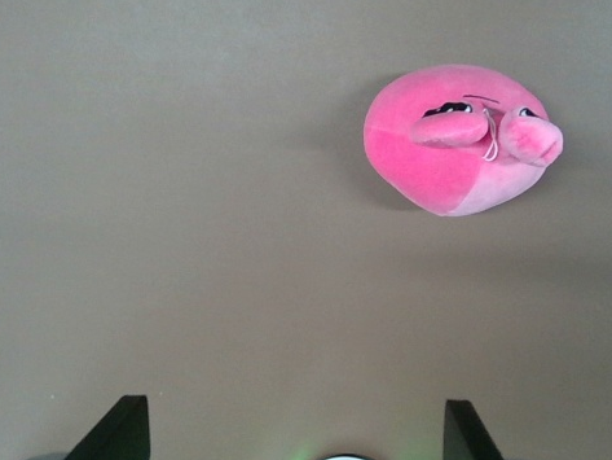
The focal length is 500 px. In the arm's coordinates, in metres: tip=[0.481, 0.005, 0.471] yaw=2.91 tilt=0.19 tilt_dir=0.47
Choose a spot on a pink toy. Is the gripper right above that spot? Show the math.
Pink toy: pixel (458, 135)
Spot straight below the gripper: (375, 213)
Error right in the image ≈ 0.075 m
Error up in the image ≈ 0.092 m
Image right, in the arm's axes = (cos(yaw), sin(yaw)) = (cos(2.91), sin(2.91)) = (-0.973, 0.230)
Image up, in the arm's axes = (-sin(yaw), cos(yaw)) = (-0.230, -0.973)
Move = error right × image right + error up × image up = 0.075 × (-0.973, 0.230) + 0.092 × (-0.230, -0.973) = (-0.094, -0.072) m
Target = tip + move = (0.481, 0.005) + (-0.094, -0.072) = (0.387, -0.067) m
Distance to move = √((-0.094)² + (-0.072)²) = 0.118 m
Lined up (within 0.02 m)? 0.118 ≥ 0.02, so no
